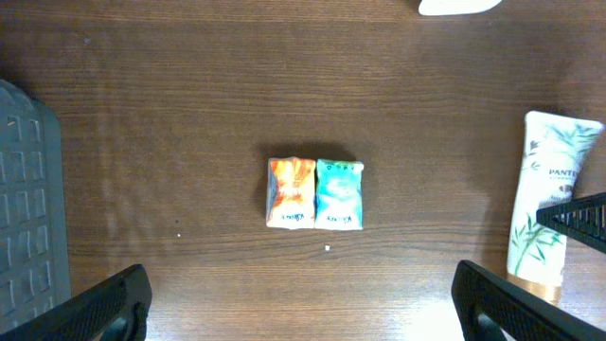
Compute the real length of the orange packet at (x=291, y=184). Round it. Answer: Roughly 0.08 m at its longest.
